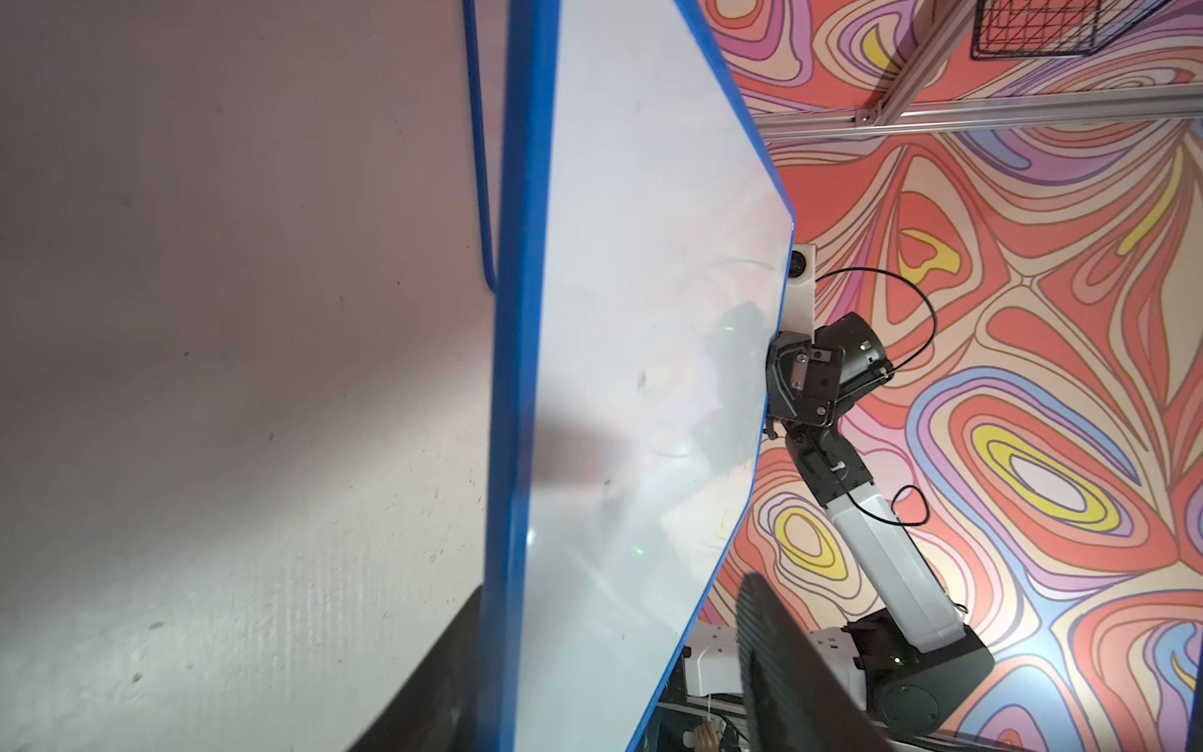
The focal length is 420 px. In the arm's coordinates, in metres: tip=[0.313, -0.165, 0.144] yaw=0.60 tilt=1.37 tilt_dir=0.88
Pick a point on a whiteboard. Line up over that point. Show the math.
Whiteboard: at (649, 215)
Going straight down, the gripper lands at: (566, 601)
Gap right in the image ≈ 0.015 m
Gap up in the image ≈ 0.082 m
Image right, in the arm's axes = (cos(yaw), sin(yaw)) = (cos(0.60), sin(0.60)) = (0.825, 0.565)
Image up, in the arm's axes = (-sin(yaw), cos(yaw)) = (-0.565, 0.825)
Move = gap right × image right + gap up × image up = 0.015 × (0.825, 0.565) + 0.082 × (-0.565, 0.825) = (-0.034, 0.076) m
Goal = tip + move = (0.313, -0.165) + (-0.034, 0.076) = (0.279, -0.089) m
Length of the move = √((-0.034)² + 0.076²) = 0.083 m
Lined up before moving (within 0.02 m)? 0.083 ≥ 0.02, so no
